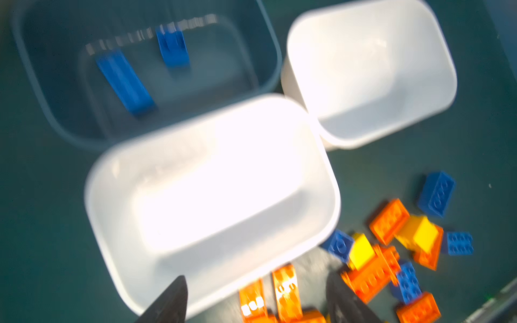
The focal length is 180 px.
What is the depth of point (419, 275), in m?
0.30
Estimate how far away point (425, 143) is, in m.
0.32
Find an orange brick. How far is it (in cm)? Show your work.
Position in the image: (388, 222)
Opposite edges: (376, 237), (403, 205)
Apparent size = √((403 - 376)² + (237 - 205)²) = 42 px
Real size ≈ 6.8 cm
Depth = focal length · real size / apparent size = 180 · 6.8 / 42 = 29.1 cm
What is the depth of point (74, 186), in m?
0.22
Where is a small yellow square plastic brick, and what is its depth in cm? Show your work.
Position in the image: (417, 234)
Opposite edges: (408, 248), (430, 222)
Apparent size = √((430 - 408)² + (248 - 222)²) = 34 px
Real size ≈ 5.0 cm
Depth = focal length · real size / apparent size = 180 · 5.0 / 34 = 26.5 cm
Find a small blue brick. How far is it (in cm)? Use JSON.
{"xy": [440, 184], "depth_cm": 29.7}
